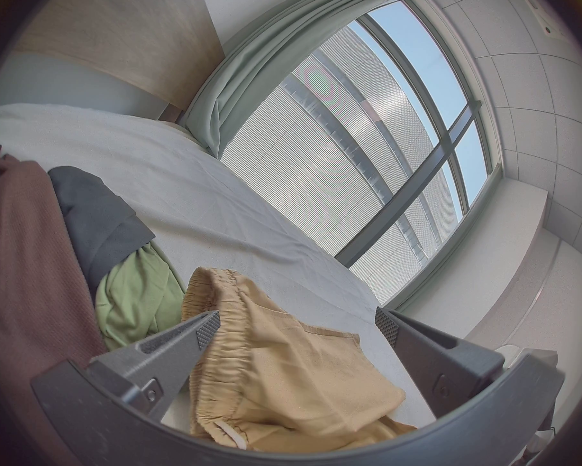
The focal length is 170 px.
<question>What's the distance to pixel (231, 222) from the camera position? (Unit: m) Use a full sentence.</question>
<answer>The distance from the camera to pixel (231, 222) is 0.420 m.</answer>
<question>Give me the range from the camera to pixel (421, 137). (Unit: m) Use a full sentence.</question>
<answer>From where the picture was taken, pixel (421, 137) is about 1.155 m away.</answer>
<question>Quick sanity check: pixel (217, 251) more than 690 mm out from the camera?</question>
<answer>no</answer>
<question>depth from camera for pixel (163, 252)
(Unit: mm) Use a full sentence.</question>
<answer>In this image, the depth of pixel (163, 252) is roughly 176 mm.</answer>
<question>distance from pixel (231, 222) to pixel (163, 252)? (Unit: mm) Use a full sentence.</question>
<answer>Pixel (231, 222) and pixel (163, 252) sit about 249 mm from each other.</answer>
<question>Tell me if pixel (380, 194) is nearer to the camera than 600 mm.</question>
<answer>no</answer>
